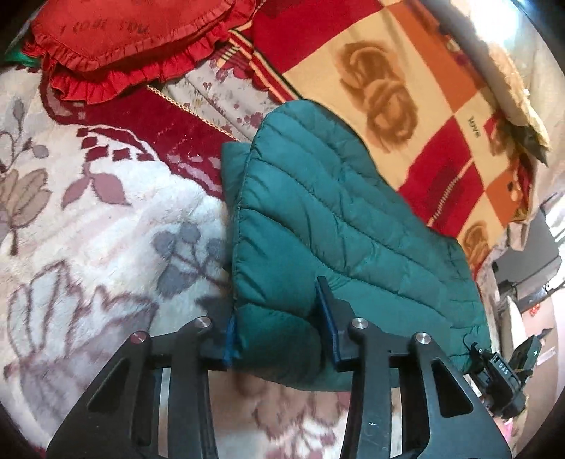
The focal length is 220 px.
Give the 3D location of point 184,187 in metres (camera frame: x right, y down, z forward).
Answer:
(-0.093, -0.043, 0.197)

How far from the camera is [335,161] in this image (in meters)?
0.200

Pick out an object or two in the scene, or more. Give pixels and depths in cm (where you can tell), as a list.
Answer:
- red heart-shaped cushion (134, 39)
- folded teal quilted puffer jacket (335, 226): 15.9 cm
- white floral plush bedspread (88, 226)

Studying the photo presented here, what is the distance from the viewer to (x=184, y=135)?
252mm

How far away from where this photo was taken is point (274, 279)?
108mm

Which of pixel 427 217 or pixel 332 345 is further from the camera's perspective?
pixel 427 217

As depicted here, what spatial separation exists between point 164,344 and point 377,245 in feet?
0.570

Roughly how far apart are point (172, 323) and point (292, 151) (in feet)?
0.514

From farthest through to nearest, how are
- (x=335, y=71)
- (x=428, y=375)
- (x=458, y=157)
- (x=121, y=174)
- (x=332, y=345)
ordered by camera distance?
(x=458, y=157) → (x=335, y=71) → (x=121, y=174) → (x=332, y=345) → (x=428, y=375)

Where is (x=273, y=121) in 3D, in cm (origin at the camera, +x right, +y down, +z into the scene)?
(-0.6, -9.7, 17.6)

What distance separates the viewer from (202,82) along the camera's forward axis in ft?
0.842

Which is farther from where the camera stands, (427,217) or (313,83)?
(427,217)

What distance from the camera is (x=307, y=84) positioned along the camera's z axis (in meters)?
0.274

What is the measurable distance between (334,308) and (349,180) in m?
0.146

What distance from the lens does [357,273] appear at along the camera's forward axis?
15.8cm

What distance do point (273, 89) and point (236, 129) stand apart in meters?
0.083

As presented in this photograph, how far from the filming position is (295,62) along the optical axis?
10.06 inches

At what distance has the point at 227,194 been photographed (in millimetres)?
213
